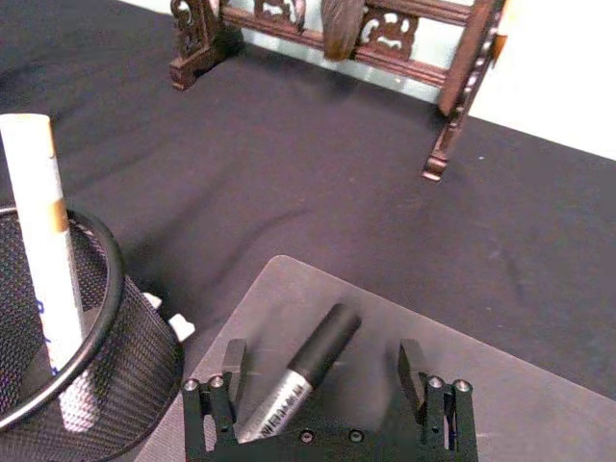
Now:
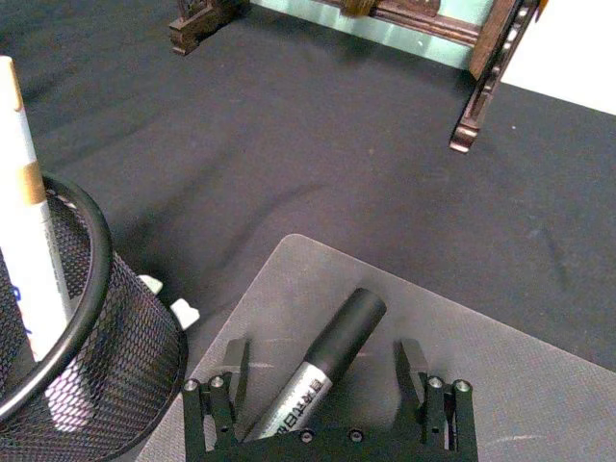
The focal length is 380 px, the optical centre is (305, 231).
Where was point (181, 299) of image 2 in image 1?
[178, 314]
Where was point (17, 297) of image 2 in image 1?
[41, 311]
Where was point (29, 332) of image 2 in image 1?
[48, 341]
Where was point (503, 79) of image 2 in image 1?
[470, 113]
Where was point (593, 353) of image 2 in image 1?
[544, 361]
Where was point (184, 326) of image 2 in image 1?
[181, 339]
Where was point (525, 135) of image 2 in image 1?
[490, 165]
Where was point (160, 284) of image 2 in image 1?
[159, 301]
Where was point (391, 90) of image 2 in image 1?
[370, 124]
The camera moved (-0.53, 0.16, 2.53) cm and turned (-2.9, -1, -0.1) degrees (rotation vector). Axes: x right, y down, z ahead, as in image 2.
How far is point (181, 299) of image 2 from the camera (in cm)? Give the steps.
Match in image 1: (178, 314)
Lens distortion: small
With the camera's turn undone = (178, 314) rotated by (2.9, 1, 0.1) degrees = (186, 293)
Disparity in y = 293 - 299 = -6 px, too small to triangulate
Depth ≈ 20.2 cm
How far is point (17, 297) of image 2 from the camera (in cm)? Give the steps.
Match in image 1: (41, 311)
Lens distortion: small
With the camera's turn undone = (41, 311) rotated by (2.9, 1, 0.1) degrees = (53, 290)
Disparity in x = 53 - 17 = 36 px
Pixels from centre = 53 - 305 = -252 px
Depth = (focal length · move right - pixels from centre · move ahead) / disparity = (380 · (-0.53) - (-252) · 2.53) / 36 = (-201.4 - (-637.56)) / 36 = 436.16 / 36 = 12.1 cm
